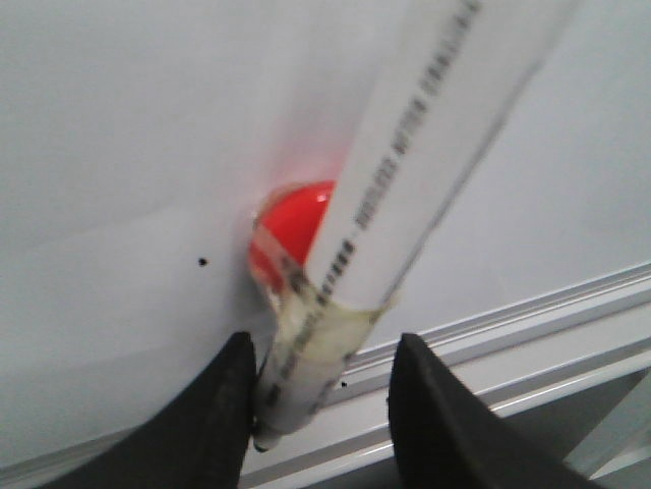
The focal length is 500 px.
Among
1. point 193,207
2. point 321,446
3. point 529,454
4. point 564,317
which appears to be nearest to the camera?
point 529,454

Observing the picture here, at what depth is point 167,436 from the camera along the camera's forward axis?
7.1 centimetres

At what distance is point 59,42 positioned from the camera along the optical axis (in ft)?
0.21

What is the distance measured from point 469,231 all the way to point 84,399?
4.14 inches

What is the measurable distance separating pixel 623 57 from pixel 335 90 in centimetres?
5.6

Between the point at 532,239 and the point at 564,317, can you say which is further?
the point at 564,317

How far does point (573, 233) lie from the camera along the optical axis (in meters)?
0.14

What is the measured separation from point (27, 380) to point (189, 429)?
0.07m

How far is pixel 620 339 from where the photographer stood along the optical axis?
0.21 m

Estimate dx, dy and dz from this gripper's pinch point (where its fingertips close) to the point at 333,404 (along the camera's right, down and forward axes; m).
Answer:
(0.003, 0.029, 0.056)

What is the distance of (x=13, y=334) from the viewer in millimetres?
103

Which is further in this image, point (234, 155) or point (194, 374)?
point (194, 374)

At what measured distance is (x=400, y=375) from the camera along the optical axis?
0.349 feet

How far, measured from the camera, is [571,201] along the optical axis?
0.12m

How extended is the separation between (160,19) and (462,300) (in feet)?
0.36

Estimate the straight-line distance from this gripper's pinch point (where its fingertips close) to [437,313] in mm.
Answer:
46

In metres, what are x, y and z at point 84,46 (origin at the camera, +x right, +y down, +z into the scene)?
(-0.031, -0.023, 0.066)

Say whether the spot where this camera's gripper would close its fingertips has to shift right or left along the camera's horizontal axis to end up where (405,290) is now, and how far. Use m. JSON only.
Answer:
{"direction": "right", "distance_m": 0.021}

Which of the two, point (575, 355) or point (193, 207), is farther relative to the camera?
point (575, 355)

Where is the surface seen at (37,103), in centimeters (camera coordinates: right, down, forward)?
(-4.0, -1.7, 6.9)

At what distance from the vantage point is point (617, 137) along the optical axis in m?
0.11

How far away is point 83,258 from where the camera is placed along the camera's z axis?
3.65 inches

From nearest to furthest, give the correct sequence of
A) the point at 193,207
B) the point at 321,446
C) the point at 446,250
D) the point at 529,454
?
the point at 529,454 < the point at 193,207 < the point at 446,250 < the point at 321,446

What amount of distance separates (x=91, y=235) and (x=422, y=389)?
65 mm

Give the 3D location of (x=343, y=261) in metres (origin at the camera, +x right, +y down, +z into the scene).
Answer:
(0.002, 0.005, 0.068)

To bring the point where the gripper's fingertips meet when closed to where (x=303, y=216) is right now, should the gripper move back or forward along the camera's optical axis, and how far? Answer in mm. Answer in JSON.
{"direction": "back", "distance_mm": 32}
